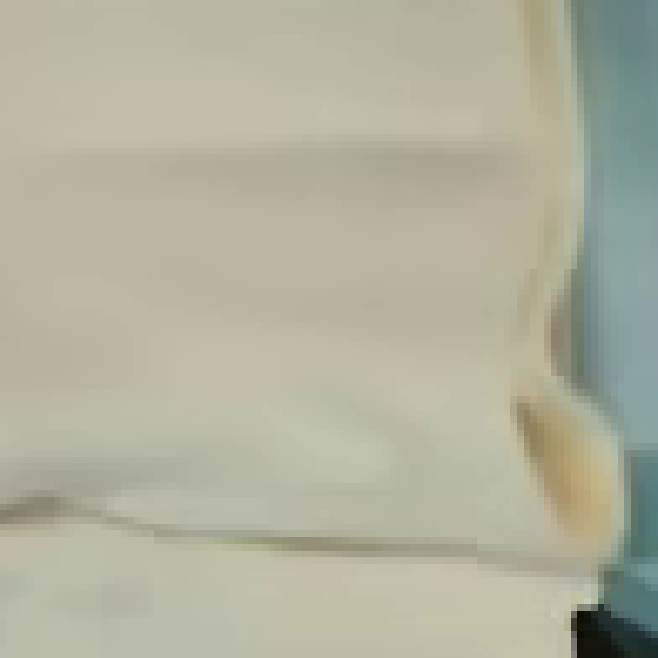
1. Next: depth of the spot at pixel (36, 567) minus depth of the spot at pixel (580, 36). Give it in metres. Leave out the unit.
0.09
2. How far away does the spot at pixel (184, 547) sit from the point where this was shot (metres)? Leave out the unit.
0.29
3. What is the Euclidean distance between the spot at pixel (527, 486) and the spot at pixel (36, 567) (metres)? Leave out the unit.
0.11
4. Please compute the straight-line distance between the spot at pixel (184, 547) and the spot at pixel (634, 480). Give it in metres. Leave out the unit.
0.09
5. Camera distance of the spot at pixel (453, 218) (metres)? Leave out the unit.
0.23
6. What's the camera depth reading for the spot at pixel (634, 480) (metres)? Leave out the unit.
0.24
